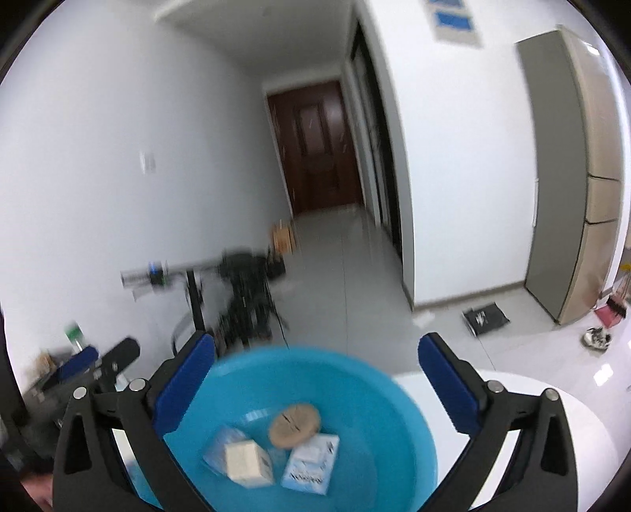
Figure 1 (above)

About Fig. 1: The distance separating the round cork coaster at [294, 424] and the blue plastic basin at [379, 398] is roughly 12.8 centimetres.
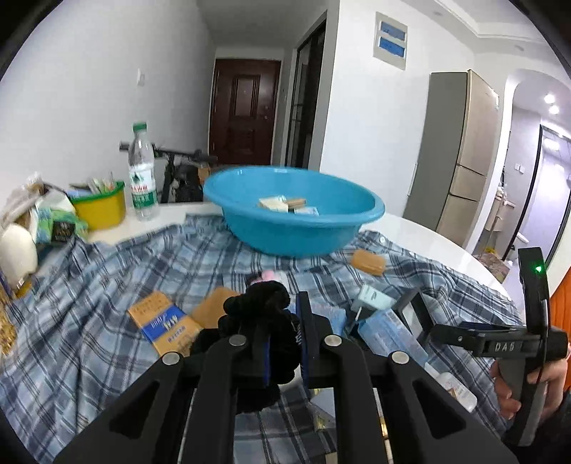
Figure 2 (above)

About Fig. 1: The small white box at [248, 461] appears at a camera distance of 21.4 centimetres.
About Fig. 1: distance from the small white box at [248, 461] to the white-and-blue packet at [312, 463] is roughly 7.8 centimetres
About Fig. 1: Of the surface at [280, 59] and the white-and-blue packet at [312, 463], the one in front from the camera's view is the white-and-blue packet at [312, 463].
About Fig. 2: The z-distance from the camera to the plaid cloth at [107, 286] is 21.4 centimetres.
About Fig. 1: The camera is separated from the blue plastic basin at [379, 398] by 24.0 centimetres.
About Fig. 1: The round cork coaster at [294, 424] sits 27.9 centimetres from the camera.
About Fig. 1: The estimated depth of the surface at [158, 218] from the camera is 104.2 centimetres.
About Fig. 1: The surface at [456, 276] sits 138.3 centimetres from the camera.
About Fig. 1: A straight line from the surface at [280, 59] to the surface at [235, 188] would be 206.0 centimetres long.
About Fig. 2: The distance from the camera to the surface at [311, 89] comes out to 195.2 centimetres.
